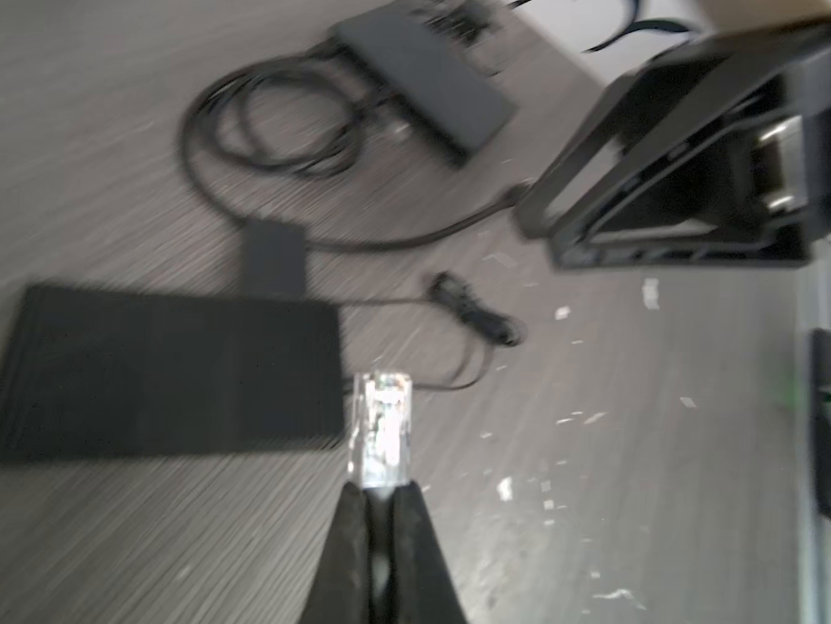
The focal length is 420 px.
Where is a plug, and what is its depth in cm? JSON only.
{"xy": [380, 425], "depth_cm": 8.8}
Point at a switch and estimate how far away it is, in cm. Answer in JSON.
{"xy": [167, 372], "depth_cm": 17.9}
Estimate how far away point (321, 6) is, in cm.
41.6
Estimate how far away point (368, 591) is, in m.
0.066
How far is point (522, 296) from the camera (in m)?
0.314
